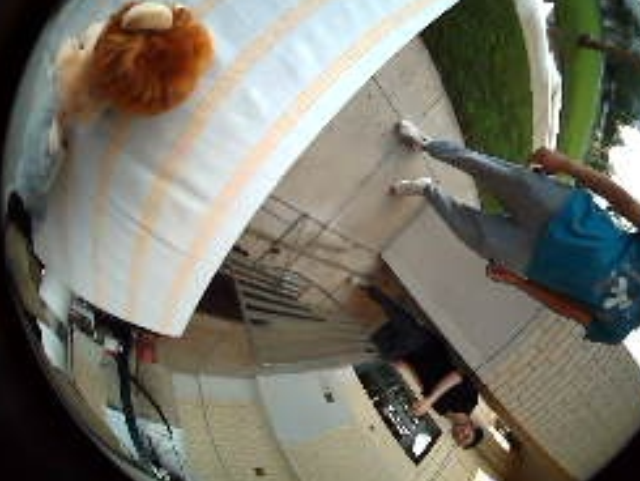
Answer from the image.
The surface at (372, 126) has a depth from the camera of 919 mm.
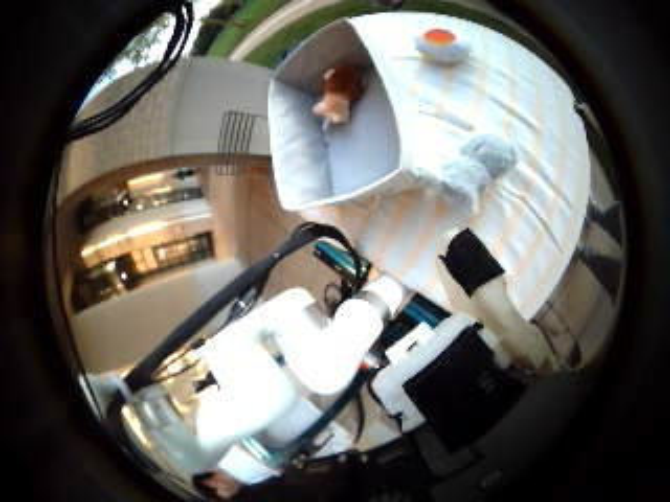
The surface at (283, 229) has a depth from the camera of 1978 mm.
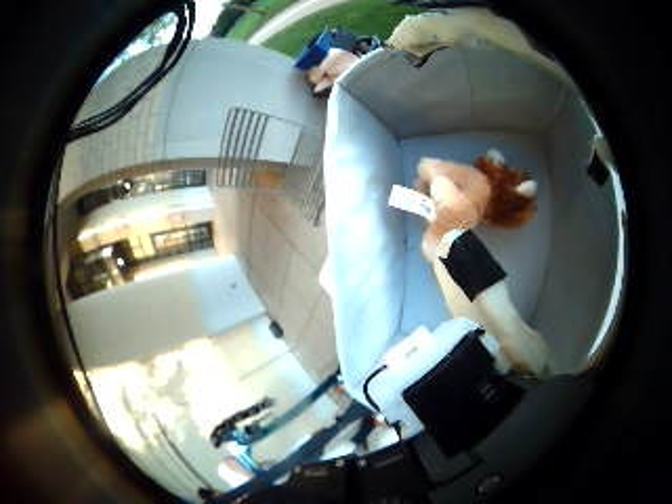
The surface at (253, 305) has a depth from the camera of 2947 mm.
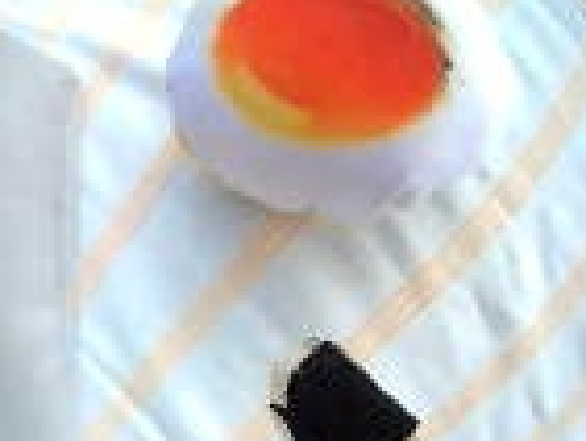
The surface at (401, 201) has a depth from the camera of 105 mm.
